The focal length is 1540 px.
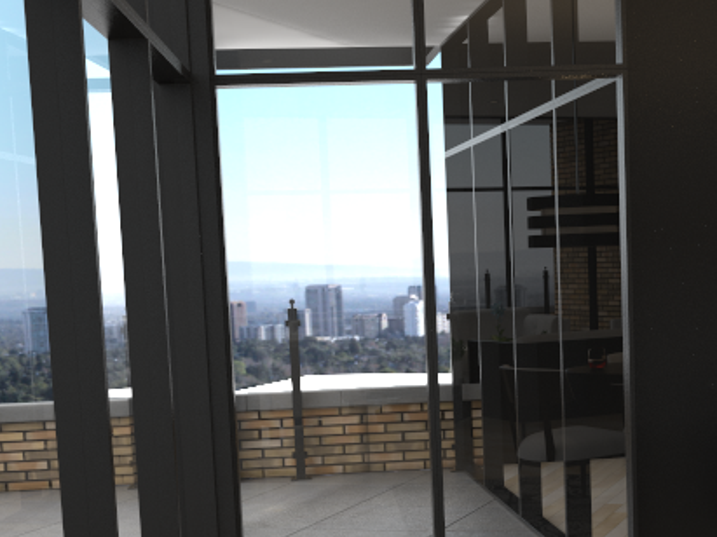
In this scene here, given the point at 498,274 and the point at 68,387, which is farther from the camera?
the point at 498,274

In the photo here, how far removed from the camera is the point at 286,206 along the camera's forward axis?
18.4 feet

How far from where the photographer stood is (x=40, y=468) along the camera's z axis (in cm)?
284

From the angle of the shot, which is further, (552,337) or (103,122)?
(552,337)

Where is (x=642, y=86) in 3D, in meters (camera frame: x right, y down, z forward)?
(1.03, -0.66, 5.65)

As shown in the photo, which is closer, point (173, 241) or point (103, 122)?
point (103, 122)

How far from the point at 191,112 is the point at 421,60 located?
83cm

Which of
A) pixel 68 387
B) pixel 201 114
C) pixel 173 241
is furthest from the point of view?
pixel 201 114

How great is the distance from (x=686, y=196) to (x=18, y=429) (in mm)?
3516

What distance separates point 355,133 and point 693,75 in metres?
1.25

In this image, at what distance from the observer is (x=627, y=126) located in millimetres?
5593

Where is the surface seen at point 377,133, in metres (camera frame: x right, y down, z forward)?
(0.07, -0.48, 5.62)

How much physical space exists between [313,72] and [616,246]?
126 centimetres

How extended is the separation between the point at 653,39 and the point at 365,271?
1336mm

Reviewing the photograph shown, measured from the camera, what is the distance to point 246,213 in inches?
221

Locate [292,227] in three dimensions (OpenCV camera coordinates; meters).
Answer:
(-0.23, -0.14, 5.62)

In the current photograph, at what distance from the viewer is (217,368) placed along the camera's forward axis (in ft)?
18.0

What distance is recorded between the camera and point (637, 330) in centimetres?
566

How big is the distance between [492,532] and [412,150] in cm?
143

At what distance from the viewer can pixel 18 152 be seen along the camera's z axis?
9.33 feet

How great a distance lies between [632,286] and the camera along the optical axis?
5.60 m

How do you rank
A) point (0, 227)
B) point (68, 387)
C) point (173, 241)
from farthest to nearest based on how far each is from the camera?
point (173, 241)
point (68, 387)
point (0, 227)

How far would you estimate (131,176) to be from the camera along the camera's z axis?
4270 mm
